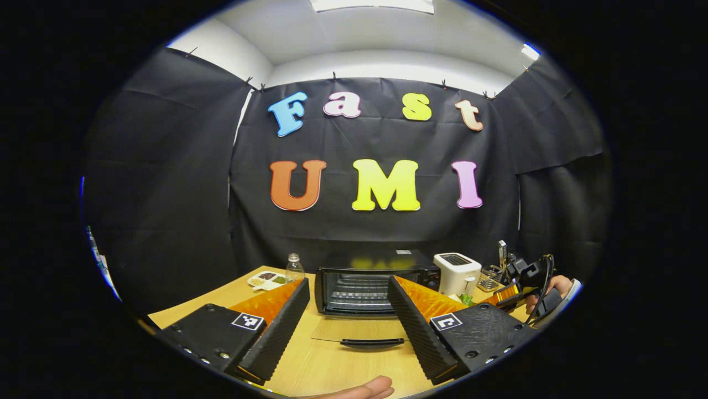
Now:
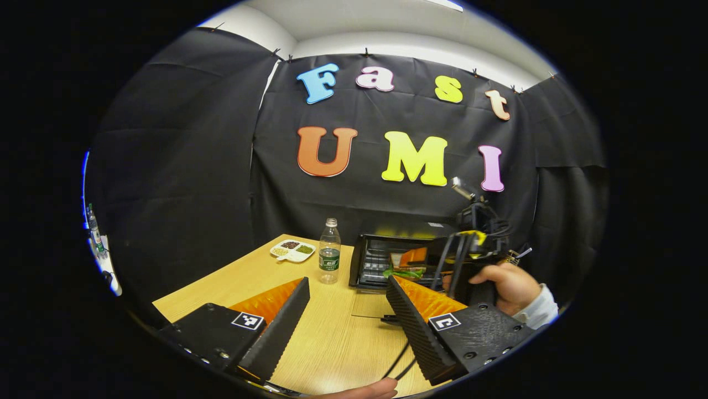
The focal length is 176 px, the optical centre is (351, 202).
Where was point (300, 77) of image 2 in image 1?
[271, 109]
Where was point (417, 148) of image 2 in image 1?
[386, 175]
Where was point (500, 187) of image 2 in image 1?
[478, 202]
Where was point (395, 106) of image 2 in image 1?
[362, 132]
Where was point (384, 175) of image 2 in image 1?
[354, 205]
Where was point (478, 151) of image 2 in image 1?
[451, 168]
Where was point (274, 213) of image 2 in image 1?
[253, 246]
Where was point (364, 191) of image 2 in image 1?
[336, 222]
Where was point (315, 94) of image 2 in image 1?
[285, 126]
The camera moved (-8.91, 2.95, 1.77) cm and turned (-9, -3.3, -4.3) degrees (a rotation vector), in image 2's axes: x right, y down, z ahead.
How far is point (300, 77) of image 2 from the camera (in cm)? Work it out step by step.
Same point in image 1: (271, 109)
Lens distortion: too large to triangulate
Estimated depth ≈ 77.1 cm
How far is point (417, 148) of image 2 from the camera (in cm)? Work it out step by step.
Same point in image 1: (386, 175)
Lens distortion: too large to triangulate
Estimated depth ≈ 81.3 cm
